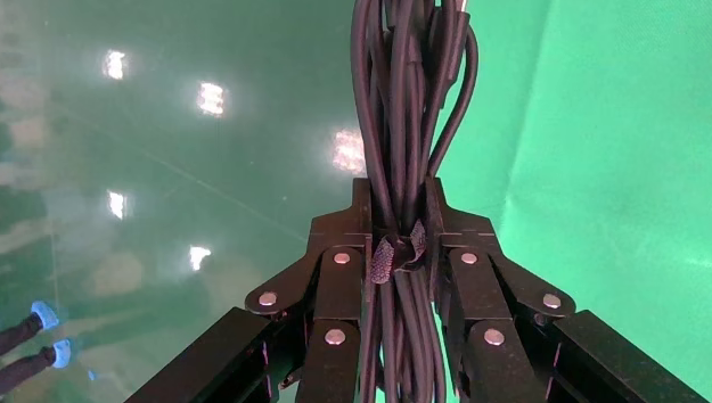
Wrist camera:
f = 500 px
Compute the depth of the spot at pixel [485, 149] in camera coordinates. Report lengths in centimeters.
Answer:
36.8cm.
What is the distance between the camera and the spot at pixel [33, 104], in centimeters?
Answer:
83.4cm.
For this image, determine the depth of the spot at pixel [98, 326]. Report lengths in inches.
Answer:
34.8in.
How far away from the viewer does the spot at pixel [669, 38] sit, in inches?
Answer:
11.0in.
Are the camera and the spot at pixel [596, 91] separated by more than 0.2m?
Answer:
Yes.
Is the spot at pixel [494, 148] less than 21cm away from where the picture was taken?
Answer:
No.
